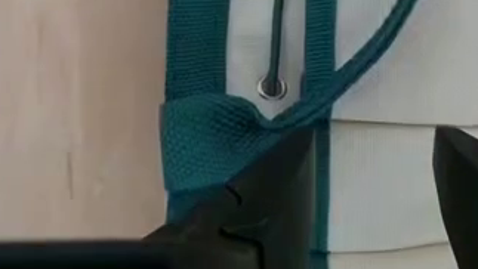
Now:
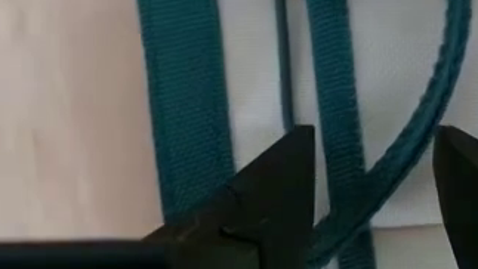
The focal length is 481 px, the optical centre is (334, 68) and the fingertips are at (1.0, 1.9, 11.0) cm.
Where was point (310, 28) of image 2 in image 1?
out of view
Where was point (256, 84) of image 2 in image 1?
out of view
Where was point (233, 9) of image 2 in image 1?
out of view
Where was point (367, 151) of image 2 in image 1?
[337, 57]
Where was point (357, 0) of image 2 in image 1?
out of view
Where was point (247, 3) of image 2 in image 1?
out of view
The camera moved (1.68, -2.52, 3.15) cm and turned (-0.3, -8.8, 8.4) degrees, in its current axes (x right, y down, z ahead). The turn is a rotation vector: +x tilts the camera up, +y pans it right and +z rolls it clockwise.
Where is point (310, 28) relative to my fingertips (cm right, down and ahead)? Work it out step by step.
Same point in image 1: out of view, so can't triangulate
Estimated depth ≈ 12.3 cm
Right of the camera = (x - centre x) × depth / focal length = (310 - 334) × 12.3 / 481 = -0.6 cm
Down from the camera = (y - centre y) × depth / focal length = (28 - 68) × 12.3 / 481 = -1.0 cm
Offset = (right, down, depth) - fingertips = (-0.6, -1.0, 12.3) - (1.0, 1.9, 11.0) = (-1.6, -2.9, 1.3) cm
Between the fingers? no
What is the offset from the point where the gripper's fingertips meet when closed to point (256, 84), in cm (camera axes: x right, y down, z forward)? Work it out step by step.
Same point in image 1: out of view, so can't triangulate
Estimated depth ≈ 12.7 cm
Right of the camera = (x - centre x) × depth / focal length = (256 - 334) × 12.7 / 481 = -2.1 cm
Down from the camera = (y - centre y) × depth / focal length = (84 - 68) × 12.7 / 481 = 0.4 cm
Offset = (right, down, depth) - fingertips = (-2.1, 0.4, 12.7) - (1.0, 1.9, 11.0) = (-3.1, -1.5, 1.7) cm
Between the fingers? no
